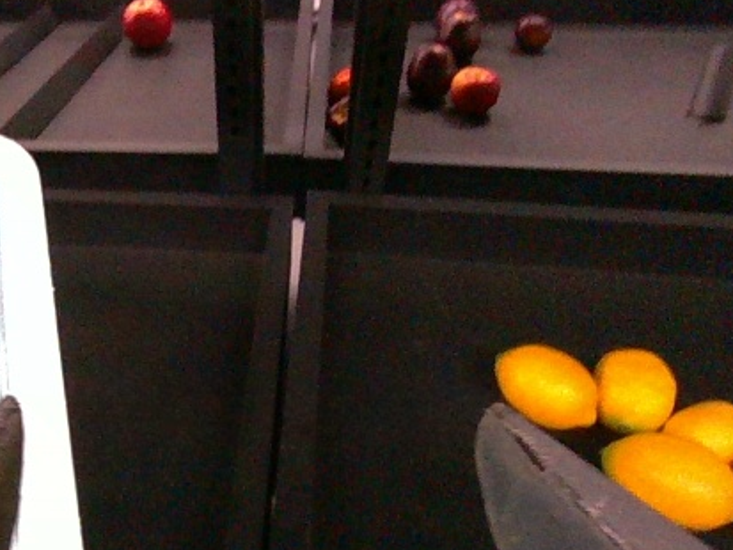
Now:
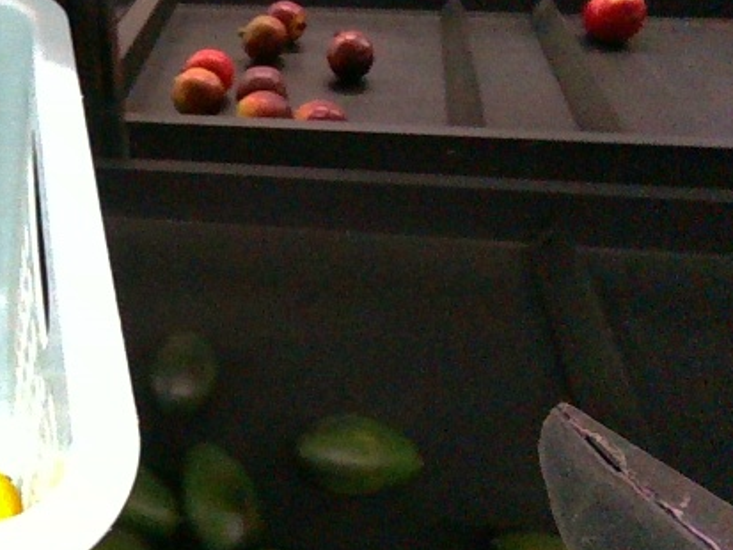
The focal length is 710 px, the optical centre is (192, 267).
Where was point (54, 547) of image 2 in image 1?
out of view
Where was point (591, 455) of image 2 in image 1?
on the gripper
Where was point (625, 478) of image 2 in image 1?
on the gripper
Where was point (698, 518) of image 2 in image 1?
on the gripper
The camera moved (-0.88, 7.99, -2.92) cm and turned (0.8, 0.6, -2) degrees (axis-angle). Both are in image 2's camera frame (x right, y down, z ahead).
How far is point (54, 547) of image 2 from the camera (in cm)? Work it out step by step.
In image 1: out of view, so can't triangulate
Estimated depth ~ 16.2 cm
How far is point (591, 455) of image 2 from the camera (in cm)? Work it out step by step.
In image 1: it moves with the camera, so can't triangulate
Estimated depth ~ 8.8 cm
